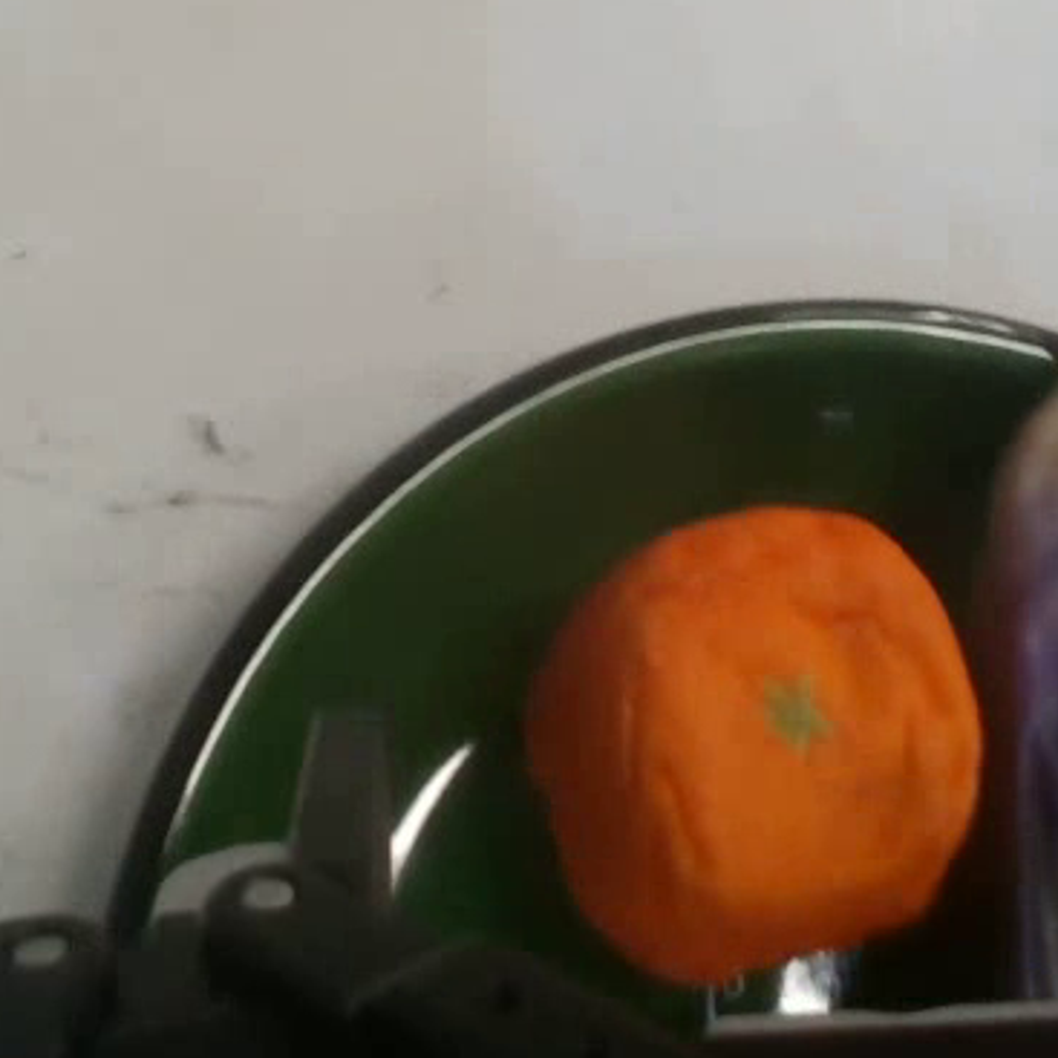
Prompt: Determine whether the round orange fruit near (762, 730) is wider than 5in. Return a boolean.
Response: false

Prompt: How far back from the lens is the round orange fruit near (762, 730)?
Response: Maybe 23cm.

